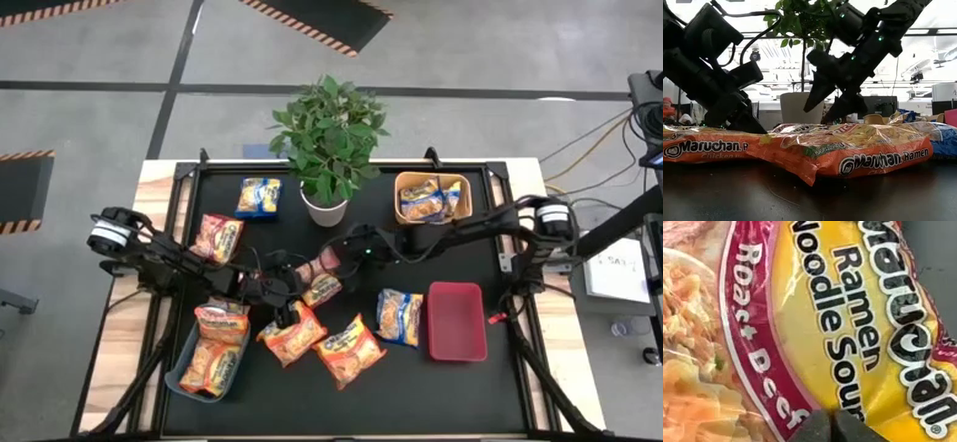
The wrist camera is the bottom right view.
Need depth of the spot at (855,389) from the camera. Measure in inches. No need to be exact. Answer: 4
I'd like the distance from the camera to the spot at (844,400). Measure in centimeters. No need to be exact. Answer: 10
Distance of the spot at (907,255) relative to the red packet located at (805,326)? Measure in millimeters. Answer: 41
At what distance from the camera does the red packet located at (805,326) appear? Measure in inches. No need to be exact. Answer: 4
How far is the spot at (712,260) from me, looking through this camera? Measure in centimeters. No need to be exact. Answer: 11
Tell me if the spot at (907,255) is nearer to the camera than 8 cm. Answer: No.
